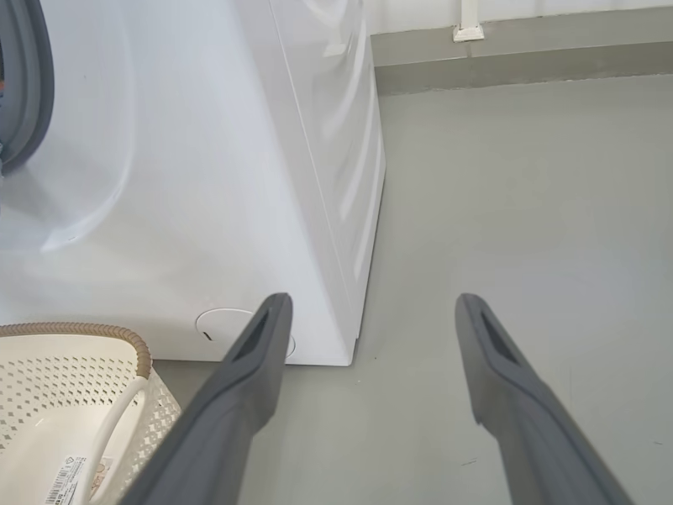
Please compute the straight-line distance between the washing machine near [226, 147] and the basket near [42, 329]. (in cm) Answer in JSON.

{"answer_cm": 31.9}

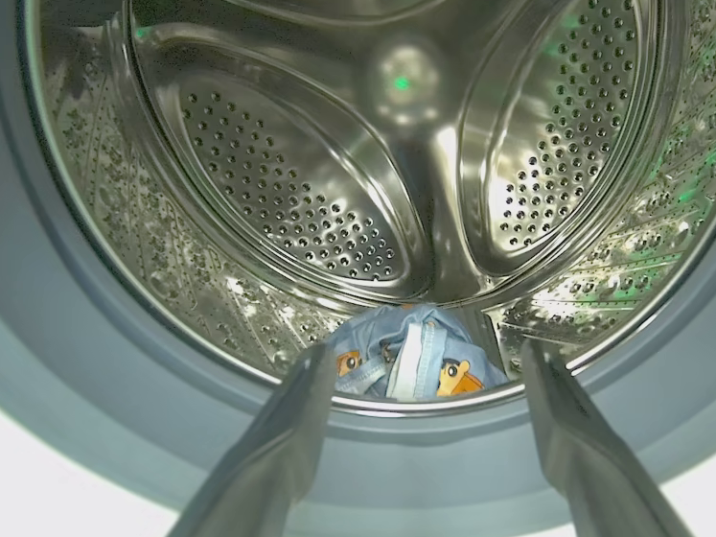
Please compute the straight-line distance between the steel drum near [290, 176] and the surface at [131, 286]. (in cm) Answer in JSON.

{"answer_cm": 27.0}

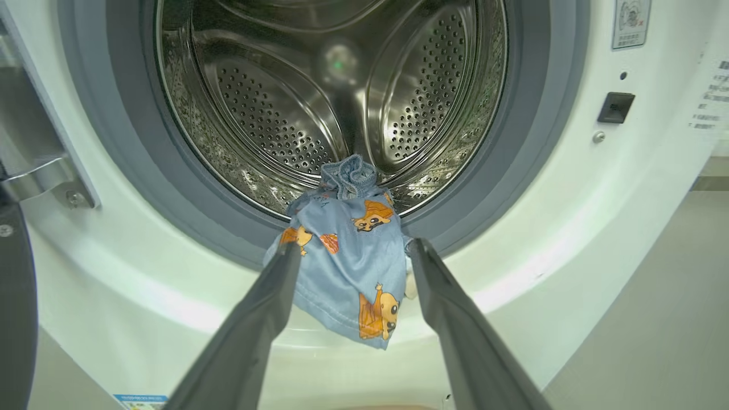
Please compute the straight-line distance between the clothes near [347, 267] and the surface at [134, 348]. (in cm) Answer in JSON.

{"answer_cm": 21.7}

